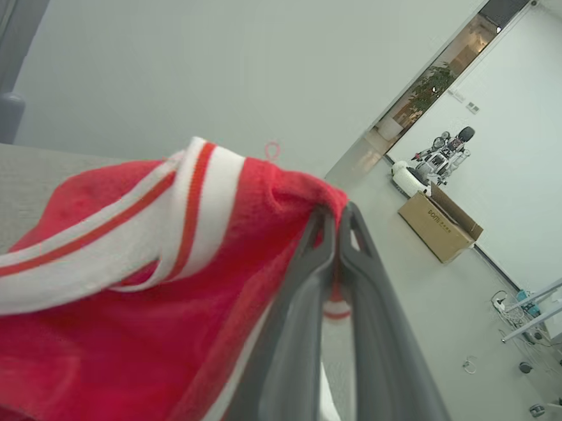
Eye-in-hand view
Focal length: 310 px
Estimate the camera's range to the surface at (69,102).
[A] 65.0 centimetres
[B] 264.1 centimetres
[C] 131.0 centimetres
A
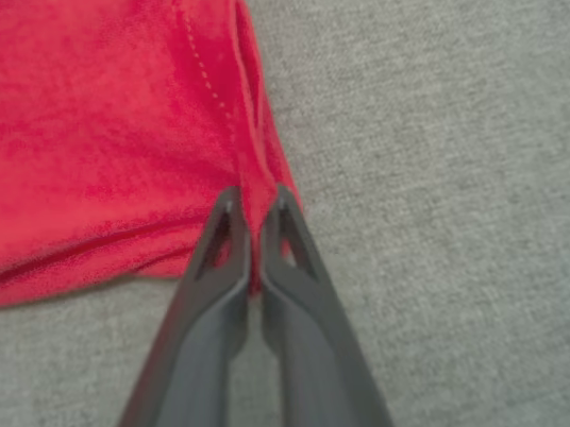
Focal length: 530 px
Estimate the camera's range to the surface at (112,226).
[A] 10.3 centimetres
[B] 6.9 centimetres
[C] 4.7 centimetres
A
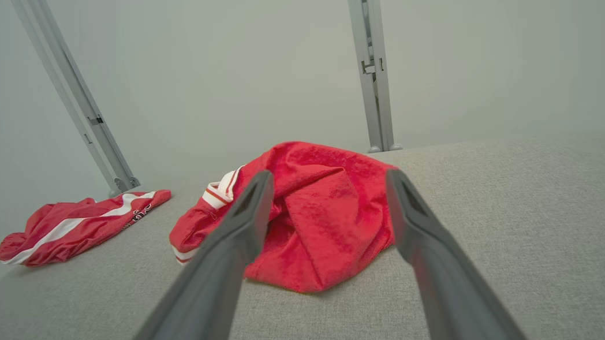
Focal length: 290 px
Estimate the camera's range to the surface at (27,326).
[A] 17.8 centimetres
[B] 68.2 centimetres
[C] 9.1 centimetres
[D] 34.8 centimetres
D
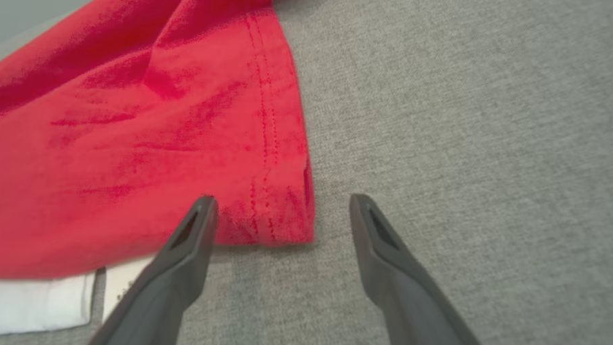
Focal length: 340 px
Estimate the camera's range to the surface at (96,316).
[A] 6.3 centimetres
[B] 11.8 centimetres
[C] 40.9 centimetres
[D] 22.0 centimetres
B
